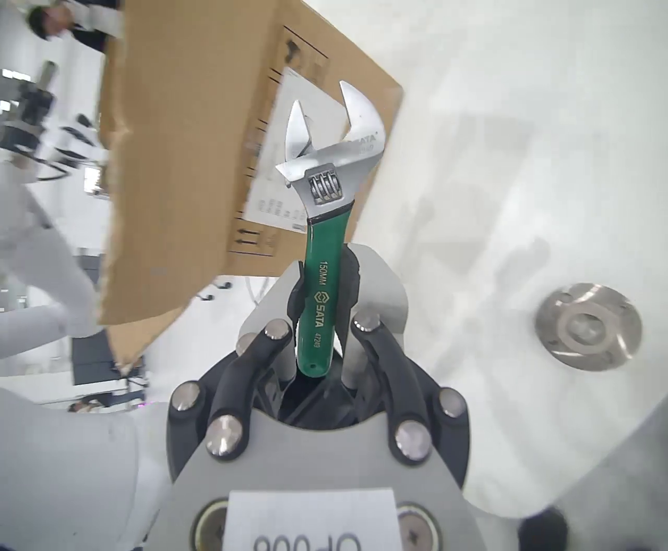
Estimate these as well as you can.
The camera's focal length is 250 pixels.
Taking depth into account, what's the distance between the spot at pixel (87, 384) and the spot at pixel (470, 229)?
The 3D distance between the spot at pixel (87, 384) and the spot at pixel (470, 229) comes to 6.640 metres.
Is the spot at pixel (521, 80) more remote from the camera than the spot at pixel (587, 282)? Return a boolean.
True
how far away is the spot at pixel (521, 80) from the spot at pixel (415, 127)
The distance of the spot at pixel (415, 127) from the spot at pixel (521, 80) is about 0.096 metres.
